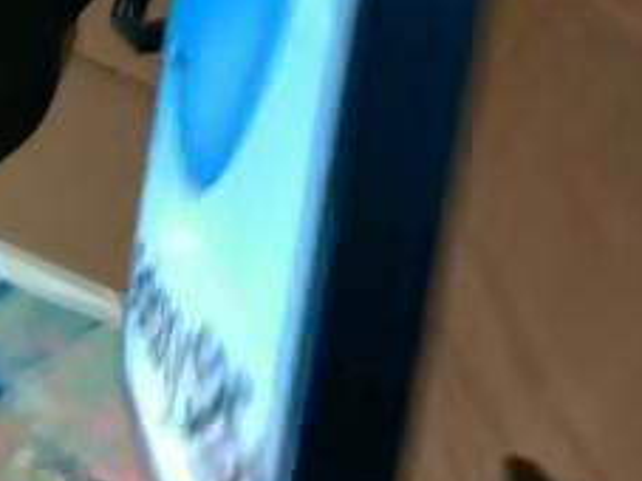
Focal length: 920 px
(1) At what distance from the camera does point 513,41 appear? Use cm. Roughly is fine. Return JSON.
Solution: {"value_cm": 79}
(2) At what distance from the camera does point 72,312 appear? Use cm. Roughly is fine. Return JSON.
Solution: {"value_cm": 89}
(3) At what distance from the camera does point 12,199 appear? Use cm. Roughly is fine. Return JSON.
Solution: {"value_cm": 83}
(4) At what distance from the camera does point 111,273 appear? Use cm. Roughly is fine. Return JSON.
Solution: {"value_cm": 87}
